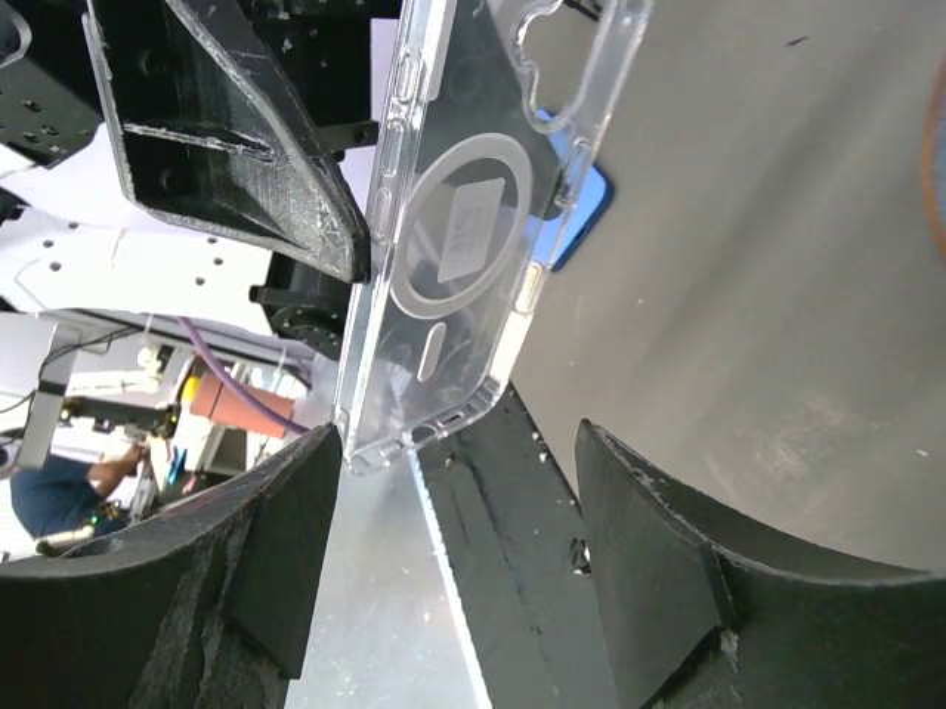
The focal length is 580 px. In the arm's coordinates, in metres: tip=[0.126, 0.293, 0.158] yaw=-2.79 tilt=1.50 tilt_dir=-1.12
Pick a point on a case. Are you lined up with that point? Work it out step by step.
Case: pixel (470, 177)
Where the gripper would land if it went straight down: (778, 529)
Offset right in the picture: about 0.036 m (measured parallel to the ground, though from here the point appears left of the landing spot)
Offset up in the picture: about 0.050 m
Picture right, in the arm's axes = (cos(yaw), sin(yaw)) = (cos(-2.79), sin(-2.79)) = (-0.939, -0.344)
Picture up, in the arm's axes = (-sin(yaw), cos(yaw)) = (0.344, -0.939)
Move = offset right * picture right + offset up * picture up = 0.036 * (-0.939, -0.344) + 0.050 * (0.344, -0.939) = (-0.017, -0.059) m
Goal = tip + move = (0.126, 0.293) + (-0.017, -0.059) = (0.109, 0.234) m
Distance to move = sqrt((-0.017)^2 + (-0.059)^2) = 0.061 m
Lined up (within 0.02 m)? 0.061 >= 0.02, so no
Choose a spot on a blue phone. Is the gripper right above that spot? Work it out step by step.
Blue phone: pixel (596, 195)
Where the gripper would land if it went straight down: (778, 529)
Offset right in the picture: about -0.046 m
Offset up in the picture: about 0.218 m
Picture right, in the arm's axes = (cos(yaw), sin(yaw)) = (cos(-2.79), sin(-2.79)) = (-0.939, -0.344)
Picture up, in the arm's axes = (-sin(yaw), cos(yaw)) = (0.344, -0.939)
Move = offset right * picture right + offset up * picture up = -0.046 * (-0.939, -0.344) + 0.218 * (0.344, -0.939) = (0.118, -0.189) m
Goal = tip + move = (0.126, 0.293) + (0.118, -0.189) = (0.244, 0.104) m
Distance to move = sqrt(0.118^2 + (-0.189)^2) = 0.223 m
Lined up (within 0.02 m)? 0.223 >= 0.02, so no
